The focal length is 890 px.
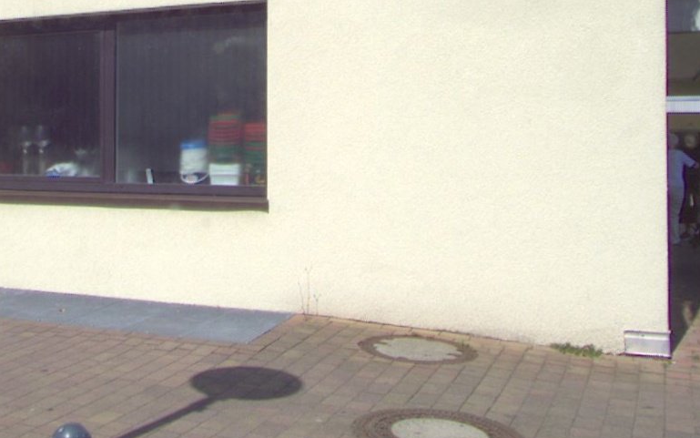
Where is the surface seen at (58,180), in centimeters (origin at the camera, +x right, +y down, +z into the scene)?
(-250, -29, 746)

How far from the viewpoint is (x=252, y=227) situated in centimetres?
696

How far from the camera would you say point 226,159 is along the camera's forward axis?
7168 millimetres

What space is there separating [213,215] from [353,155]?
119 centimetres

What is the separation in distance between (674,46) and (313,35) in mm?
2334

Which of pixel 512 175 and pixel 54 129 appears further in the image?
pixel 54 129

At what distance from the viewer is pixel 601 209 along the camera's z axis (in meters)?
6.33

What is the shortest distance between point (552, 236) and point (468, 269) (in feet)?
1.92

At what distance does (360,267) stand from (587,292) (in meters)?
1.49

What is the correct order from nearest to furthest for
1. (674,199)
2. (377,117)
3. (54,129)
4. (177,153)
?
(674,199)
(377,117)
(177,153)
(54,129)

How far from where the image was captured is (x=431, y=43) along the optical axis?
650cm

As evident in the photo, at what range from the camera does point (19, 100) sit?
9775 millimetres

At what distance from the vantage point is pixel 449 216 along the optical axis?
6.58 metres

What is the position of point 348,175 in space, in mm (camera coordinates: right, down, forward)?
(-25, -307, 6736)

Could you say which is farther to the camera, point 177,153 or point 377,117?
point 177,153

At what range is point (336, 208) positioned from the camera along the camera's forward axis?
6.77 m

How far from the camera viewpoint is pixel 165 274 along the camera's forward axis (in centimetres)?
714

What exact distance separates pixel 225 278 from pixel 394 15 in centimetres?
231

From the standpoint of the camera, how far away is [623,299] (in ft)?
20.8

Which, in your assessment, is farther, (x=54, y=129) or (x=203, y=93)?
(x=54, y=129)

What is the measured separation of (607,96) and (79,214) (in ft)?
13.5

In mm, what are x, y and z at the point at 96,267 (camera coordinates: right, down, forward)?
(-2115, 416, 7355)

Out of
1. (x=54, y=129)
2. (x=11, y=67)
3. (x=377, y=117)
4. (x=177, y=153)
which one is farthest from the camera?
(x=54, y=129)
